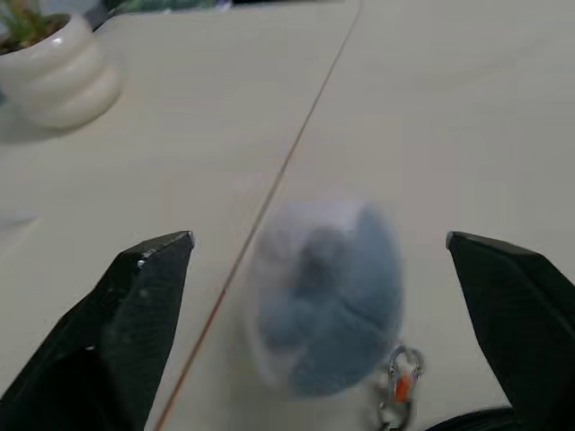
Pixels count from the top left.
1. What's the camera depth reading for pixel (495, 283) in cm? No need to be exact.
8
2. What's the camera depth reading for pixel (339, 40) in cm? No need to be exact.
36
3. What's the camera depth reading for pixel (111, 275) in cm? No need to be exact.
7
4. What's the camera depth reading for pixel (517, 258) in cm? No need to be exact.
7
